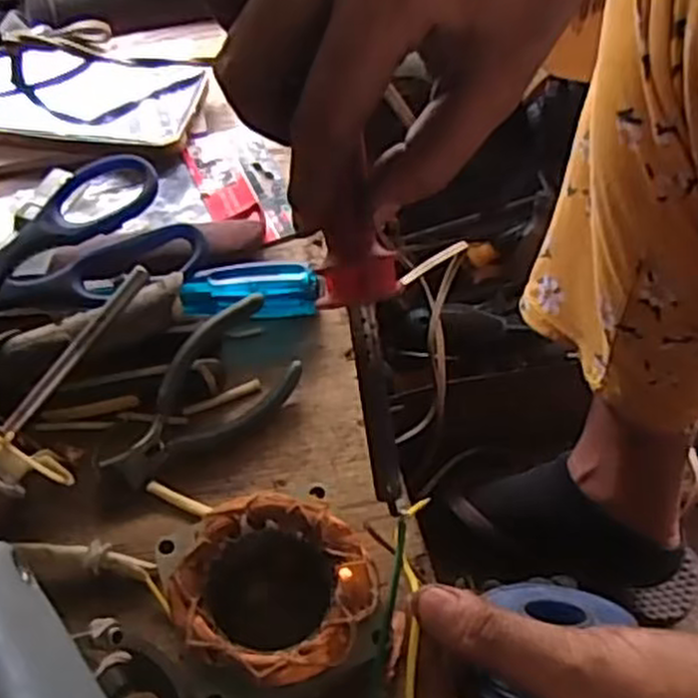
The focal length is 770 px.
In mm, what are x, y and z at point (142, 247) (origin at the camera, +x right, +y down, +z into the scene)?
(-106, -50, 393)

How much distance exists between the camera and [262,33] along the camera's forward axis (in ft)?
0.761

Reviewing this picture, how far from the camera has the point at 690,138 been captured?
390mm

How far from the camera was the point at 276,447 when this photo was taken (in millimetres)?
360

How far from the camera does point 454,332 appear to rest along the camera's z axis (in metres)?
0.682

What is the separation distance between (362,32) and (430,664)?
19.1 centimetres

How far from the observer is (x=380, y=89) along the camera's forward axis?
22.7cm

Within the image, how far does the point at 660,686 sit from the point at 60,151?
0.431 meters

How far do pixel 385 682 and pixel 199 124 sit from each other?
1.174 feet

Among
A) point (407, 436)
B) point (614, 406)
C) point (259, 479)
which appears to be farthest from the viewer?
point (407, 436)

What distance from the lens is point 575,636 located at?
23.1 cm

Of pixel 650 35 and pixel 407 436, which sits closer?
pixel 650 35

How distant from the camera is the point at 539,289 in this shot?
0.553 m

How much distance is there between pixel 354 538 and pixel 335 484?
63 mm

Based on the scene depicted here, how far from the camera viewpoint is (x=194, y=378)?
1.215ft

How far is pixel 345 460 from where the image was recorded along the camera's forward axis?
13.98 inches

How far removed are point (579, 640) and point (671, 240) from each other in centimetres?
26.7

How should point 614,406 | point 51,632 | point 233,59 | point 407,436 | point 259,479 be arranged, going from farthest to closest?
1. point 407,436
2. point 614,406
3. point 259,479
4. point 233,59
5. point 51,632

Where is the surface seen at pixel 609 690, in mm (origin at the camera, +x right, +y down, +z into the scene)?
(75, 100, 218)

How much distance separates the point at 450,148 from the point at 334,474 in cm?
16.2

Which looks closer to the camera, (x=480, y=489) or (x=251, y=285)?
(x=251, y=285)

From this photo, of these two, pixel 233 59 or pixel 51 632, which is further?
pixel 233 59

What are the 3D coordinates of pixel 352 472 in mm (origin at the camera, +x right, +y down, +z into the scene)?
(1, 58, 351)
